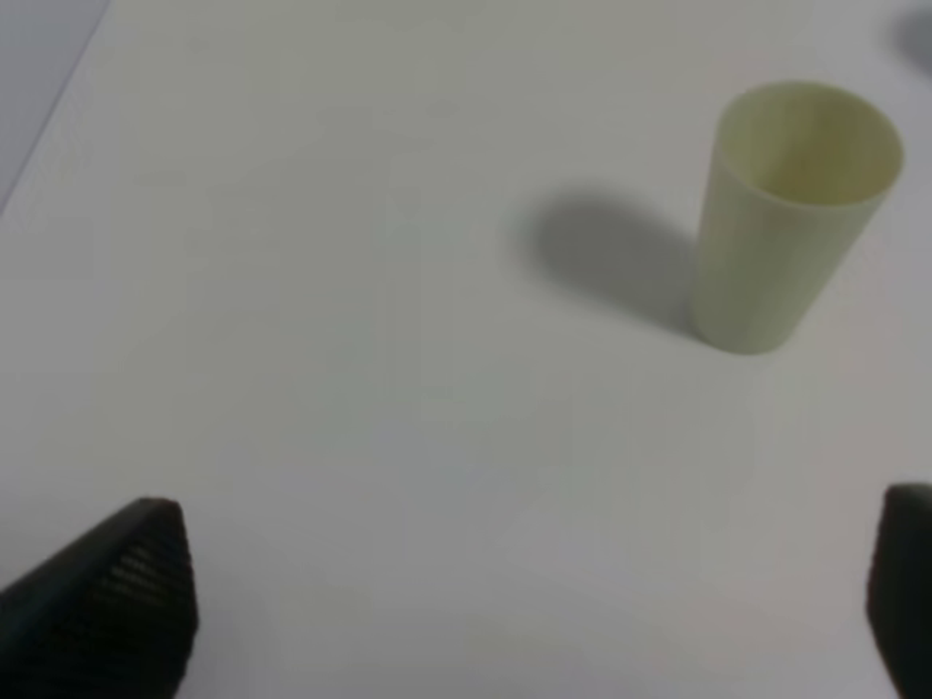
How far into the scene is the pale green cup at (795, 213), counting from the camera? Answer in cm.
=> About 29.8cm
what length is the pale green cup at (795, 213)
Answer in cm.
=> About 11.1cm
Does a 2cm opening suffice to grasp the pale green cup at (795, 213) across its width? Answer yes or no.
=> No
